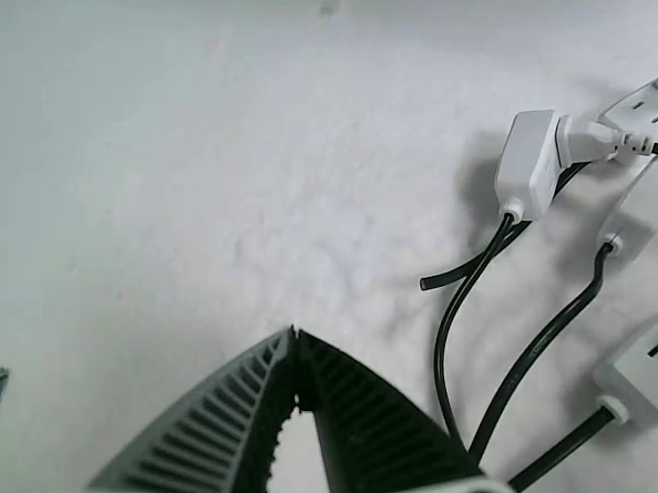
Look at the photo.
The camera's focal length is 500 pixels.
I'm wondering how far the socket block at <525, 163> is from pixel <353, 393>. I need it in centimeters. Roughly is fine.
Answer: ~14 centimeters
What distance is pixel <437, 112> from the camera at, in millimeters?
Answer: ~255 millimeters
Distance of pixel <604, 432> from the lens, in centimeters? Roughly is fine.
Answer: ~18 centimeters
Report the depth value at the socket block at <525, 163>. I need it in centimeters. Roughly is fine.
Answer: ~21 centimeters
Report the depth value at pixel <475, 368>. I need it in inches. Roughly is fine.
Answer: ~8 inches
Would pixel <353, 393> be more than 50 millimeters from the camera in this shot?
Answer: yes
